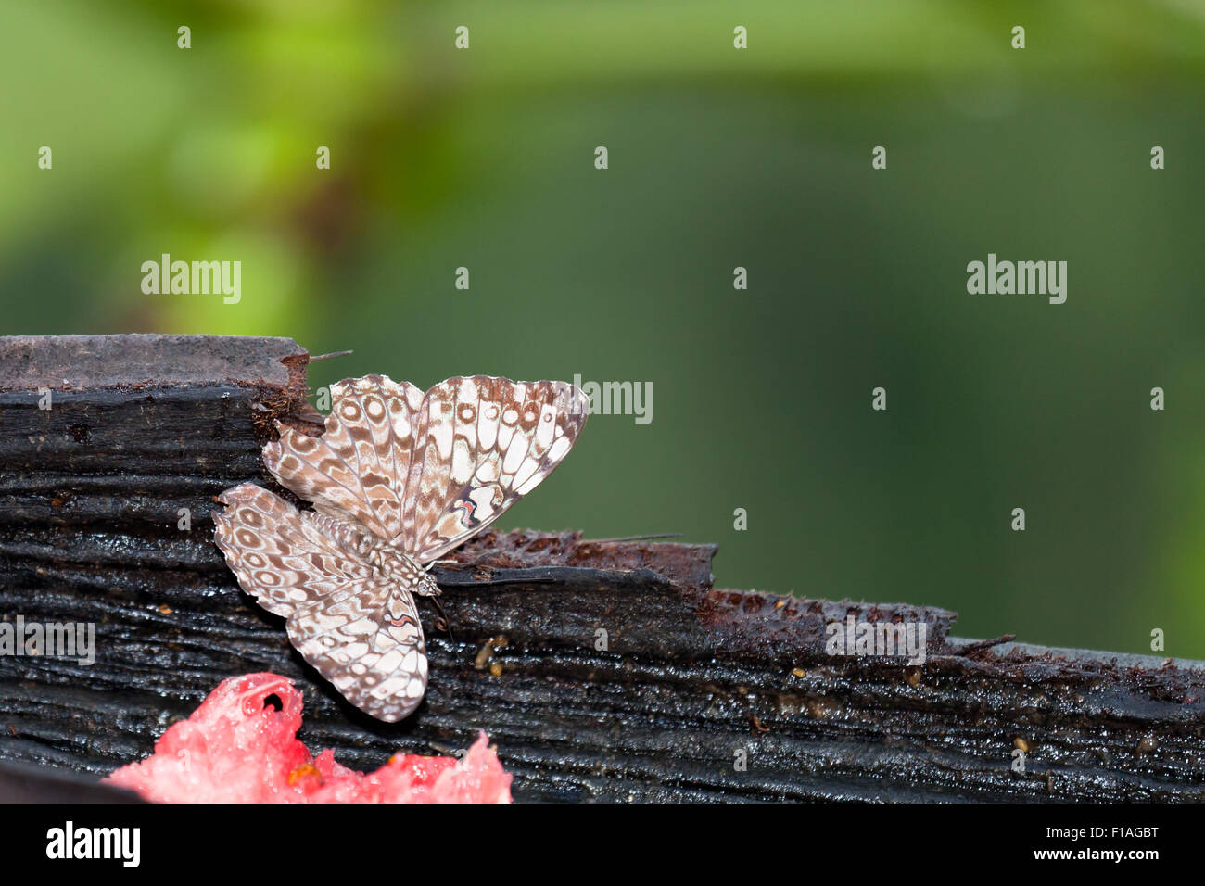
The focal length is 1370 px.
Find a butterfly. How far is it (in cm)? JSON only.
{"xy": [388, 516], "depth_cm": 24.7}
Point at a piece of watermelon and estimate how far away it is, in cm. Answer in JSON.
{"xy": [285, 768], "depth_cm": 22.8}
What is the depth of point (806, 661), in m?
0.231
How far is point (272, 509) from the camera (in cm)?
23.4
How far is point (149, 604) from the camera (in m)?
0.240
